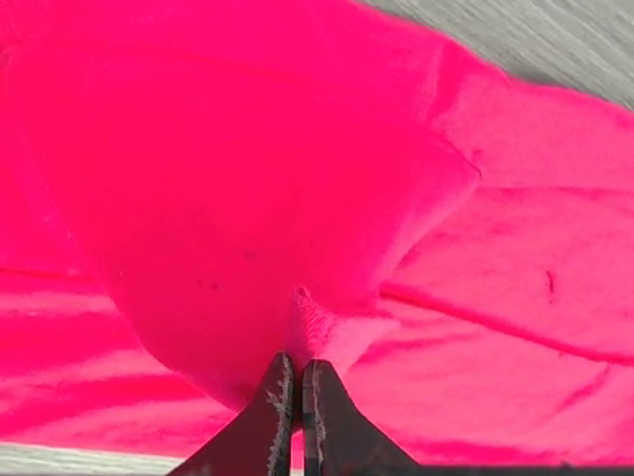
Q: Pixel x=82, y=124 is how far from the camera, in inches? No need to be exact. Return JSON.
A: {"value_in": 10}
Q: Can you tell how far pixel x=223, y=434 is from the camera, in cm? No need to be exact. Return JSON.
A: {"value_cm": 9}
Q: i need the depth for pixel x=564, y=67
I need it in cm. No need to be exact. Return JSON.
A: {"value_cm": 36}
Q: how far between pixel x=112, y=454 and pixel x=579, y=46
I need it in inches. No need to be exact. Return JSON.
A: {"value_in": 13}
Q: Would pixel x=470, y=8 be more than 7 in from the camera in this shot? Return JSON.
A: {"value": true}
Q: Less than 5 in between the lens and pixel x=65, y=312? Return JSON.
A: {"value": false}
